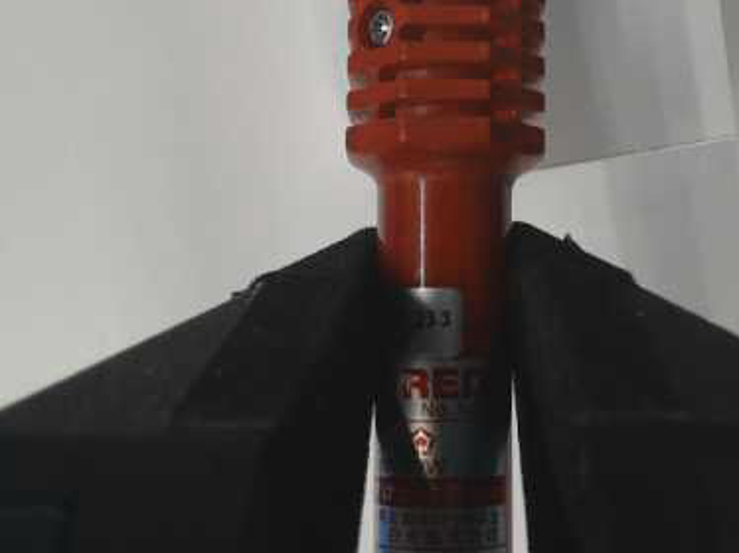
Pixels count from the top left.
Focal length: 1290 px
Quick one: depth of the surface at (186, 338)?
Approximately 4.2 inches

What's nearer the camera in this picture, the soldering iron at pixel (443, 109) or the surface at (119, 125)?
The soldering iron at pixel (443, 109)

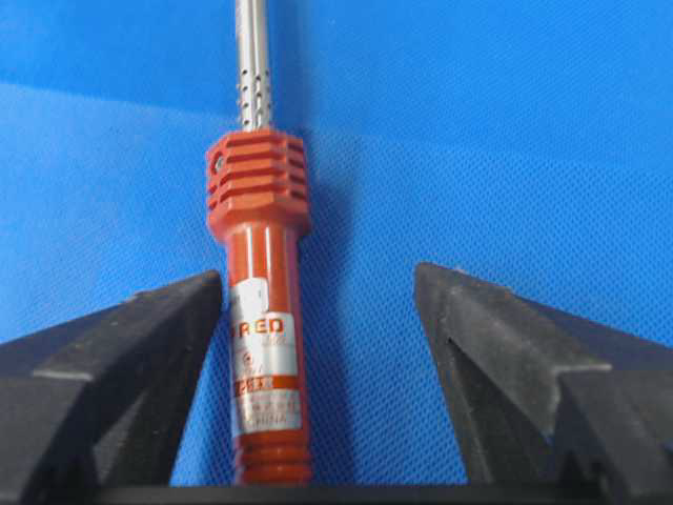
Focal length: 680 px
Quick one: depth of the soldering iron at pixel (261, 348)?
Approximately 5.6 inches

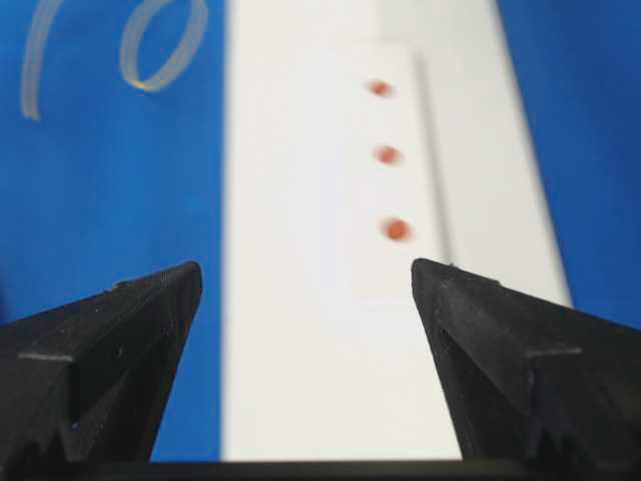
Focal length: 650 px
Quick one: depth of the surface at (184, 393)?
Approximately 15.1 inches

